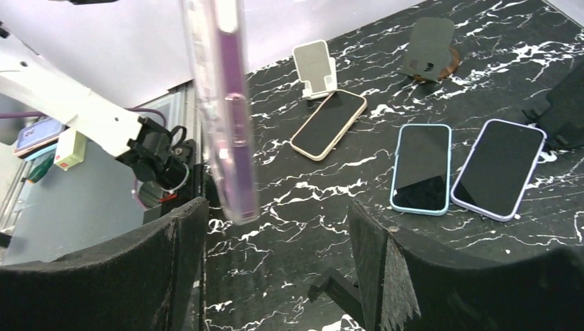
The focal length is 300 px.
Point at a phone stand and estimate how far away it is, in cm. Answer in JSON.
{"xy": [313, 60], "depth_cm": 55.5}
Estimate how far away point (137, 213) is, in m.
0.593
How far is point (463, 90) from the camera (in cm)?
49.8
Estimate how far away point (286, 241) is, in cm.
45.8
